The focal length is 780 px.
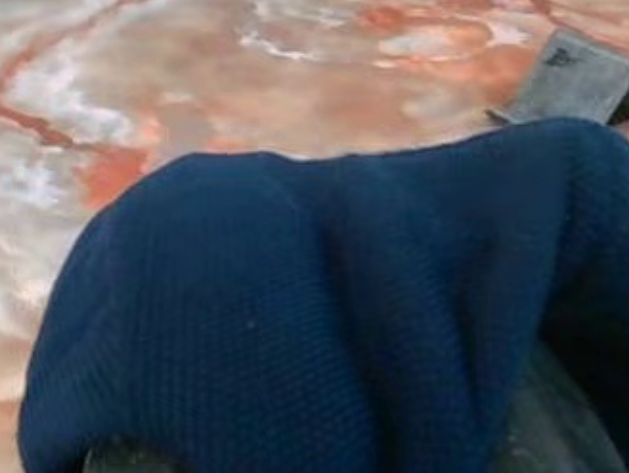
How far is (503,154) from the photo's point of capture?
81 mm

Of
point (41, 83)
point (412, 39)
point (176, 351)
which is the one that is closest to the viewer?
point (176, 351)

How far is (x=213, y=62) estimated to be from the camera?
0.499 meters

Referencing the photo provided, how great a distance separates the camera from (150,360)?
64 mm

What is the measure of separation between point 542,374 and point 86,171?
350 millimetres

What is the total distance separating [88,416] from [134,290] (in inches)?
0.44

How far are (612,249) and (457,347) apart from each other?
0.019m

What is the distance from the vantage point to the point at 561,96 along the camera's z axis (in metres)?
0.427

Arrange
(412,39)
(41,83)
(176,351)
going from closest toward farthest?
(176,351) → (41,83) → (412,39)

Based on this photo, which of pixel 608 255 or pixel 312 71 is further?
pixel 312 71

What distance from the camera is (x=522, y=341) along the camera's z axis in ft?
0.221

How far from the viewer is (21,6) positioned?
57.1cm

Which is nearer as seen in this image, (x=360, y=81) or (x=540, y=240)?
(x=540, y=240)

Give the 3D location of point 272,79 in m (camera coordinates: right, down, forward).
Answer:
(-0.026, -0.098, 0.481)

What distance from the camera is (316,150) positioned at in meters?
0.418

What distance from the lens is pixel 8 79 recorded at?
475 mm

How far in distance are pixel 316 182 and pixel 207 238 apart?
0.016 m

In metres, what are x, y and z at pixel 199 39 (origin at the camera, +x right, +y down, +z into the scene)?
(-0.080, -0.137, 0.531)

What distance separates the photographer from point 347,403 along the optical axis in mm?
62

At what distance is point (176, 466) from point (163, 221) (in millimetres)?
23

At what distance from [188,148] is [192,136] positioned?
1.4cm

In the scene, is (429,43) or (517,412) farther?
(429,43)

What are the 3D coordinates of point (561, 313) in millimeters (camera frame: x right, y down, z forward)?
(24, 7, 77)
